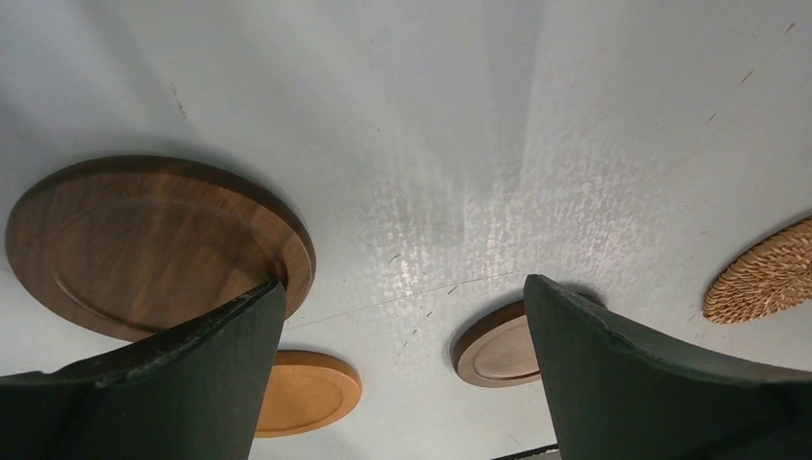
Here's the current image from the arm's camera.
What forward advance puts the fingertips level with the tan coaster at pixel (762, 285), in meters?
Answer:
about 0.044 m
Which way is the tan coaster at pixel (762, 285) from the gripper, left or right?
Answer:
right
